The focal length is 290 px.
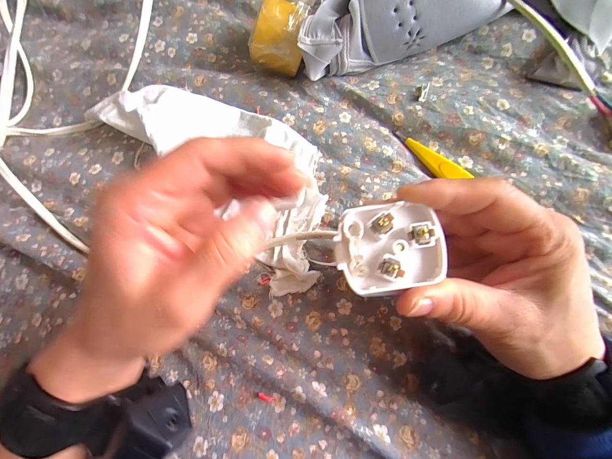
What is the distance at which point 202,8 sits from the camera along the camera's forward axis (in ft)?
1.051

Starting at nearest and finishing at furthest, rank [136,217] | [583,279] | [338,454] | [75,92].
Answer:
[136,217], [583,279], [338,454], [75,92]

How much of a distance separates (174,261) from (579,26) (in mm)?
385

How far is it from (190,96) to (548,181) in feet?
1.072

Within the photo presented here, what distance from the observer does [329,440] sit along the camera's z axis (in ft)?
0.626

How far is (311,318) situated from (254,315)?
0.043 meters

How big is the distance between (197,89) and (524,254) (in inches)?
12.02

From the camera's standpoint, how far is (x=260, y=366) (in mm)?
198

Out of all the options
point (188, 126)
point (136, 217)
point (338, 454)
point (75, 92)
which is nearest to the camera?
point (136, 217)

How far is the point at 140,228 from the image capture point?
0.389 ft

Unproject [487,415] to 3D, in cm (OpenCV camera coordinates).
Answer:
(11.9, 12.2, 19.0)

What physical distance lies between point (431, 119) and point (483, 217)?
0.156 metres

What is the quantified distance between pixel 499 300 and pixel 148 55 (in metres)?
0.385

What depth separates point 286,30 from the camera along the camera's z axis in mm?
265

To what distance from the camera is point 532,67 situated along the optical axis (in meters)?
0.279

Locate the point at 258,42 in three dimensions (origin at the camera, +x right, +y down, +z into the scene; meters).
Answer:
(-0.044, -0.174, 0.271)

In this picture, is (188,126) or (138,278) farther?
(188,126)

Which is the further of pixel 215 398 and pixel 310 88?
pixel 310 88

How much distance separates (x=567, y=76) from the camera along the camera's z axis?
0.252m

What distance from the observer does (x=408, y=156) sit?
0.267 metres

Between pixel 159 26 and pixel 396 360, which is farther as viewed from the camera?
pixel 159 26

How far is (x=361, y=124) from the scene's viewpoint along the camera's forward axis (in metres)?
0.273

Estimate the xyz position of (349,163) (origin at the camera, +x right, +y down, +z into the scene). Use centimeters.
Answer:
(4.0, -6.1, 26.6)
